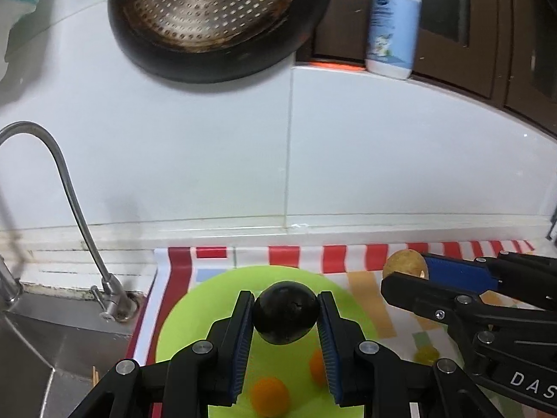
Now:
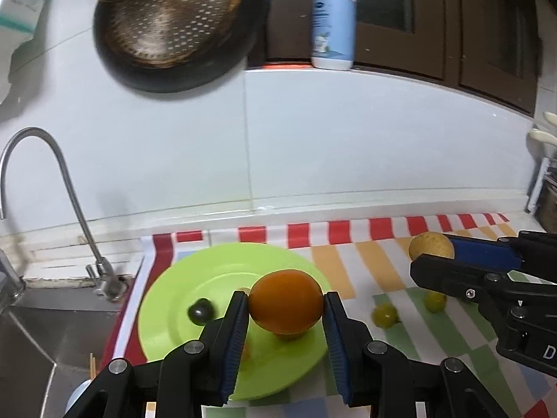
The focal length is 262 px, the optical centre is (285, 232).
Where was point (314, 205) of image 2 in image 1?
[352, 226]
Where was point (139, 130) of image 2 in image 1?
[158, 125]
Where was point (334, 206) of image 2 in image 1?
[373, 227]
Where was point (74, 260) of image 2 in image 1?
[77, 265]
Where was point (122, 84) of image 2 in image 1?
[140, 69]
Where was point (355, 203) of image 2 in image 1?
[394, 225]
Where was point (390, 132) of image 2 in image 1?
[440, 153]
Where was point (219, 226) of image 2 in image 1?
[247, 243]
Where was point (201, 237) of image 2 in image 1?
[225, 254]
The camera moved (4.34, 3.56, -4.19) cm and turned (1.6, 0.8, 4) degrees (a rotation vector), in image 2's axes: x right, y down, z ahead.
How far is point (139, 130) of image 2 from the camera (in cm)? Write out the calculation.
Match in image 1: (158, 125)
Lens distortion: too large to triangulate
Depth by eye ≈ 28.9 cm
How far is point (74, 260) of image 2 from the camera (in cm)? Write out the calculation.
Match in image 1: (77, 265)
Lens distortion: too large to triangulate
Depth by eye ≈ 34.7 cm
